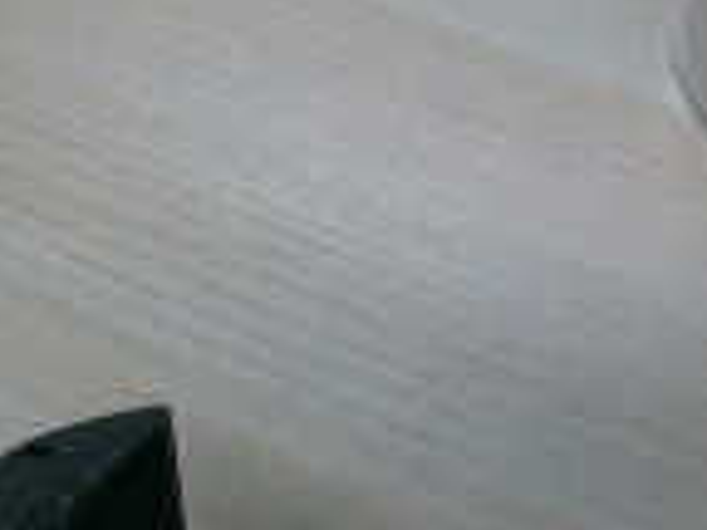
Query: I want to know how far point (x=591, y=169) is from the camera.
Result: 12.1 cm
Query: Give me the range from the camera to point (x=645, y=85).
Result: 12.6 cm
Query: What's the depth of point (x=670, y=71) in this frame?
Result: 12.6 cm
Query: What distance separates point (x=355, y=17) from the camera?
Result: 14.0 cm
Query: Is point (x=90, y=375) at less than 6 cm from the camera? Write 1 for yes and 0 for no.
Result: 0
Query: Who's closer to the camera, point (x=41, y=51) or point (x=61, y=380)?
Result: point (x=61, y=380)
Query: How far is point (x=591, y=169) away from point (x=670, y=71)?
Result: 1.7 cm
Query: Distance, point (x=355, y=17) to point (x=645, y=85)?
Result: 3.7 cm
